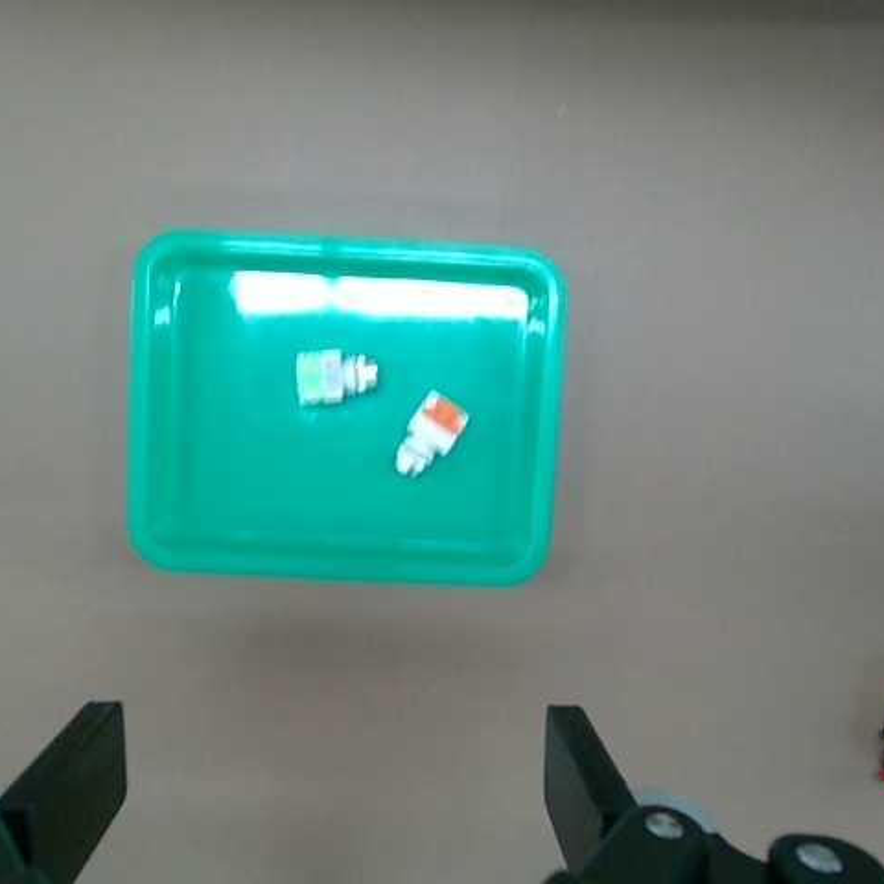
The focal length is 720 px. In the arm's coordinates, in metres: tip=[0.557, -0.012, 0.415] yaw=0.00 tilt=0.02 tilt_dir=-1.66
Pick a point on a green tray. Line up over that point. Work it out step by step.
Green tray: pixel (253, 479)
Spot straight below the gripper: (372, 469)
Gap right in the picture: about -0.098 m
Gap up in the picture: about -0.006 m
Picture right, in the arm's axes = (cos(yaw), sin(yaw)) = (cos(0.00), sin(0.00)) = (1.000, 0.000)
Picture up, in the arm's axes = (-sin(yaw), cos(yaw)) = (0.000, 1.000)
Move = gap right * picture right + gap up * picture up = -0.098 * (1.000, 0.000) + (-0.006) * (0.000, 1.000) = (-0.098, -0.006) m
New position = tip + move = (0.557, -0.012) + (-0.098, -0.006) = (0.459, -0.018) m
Length of the move = sqrt((-0.098)^2 + (-0.006)^2) = 0.098 m
Lined up already (within 0.02 m)? 0.098 >= 0.02, so no
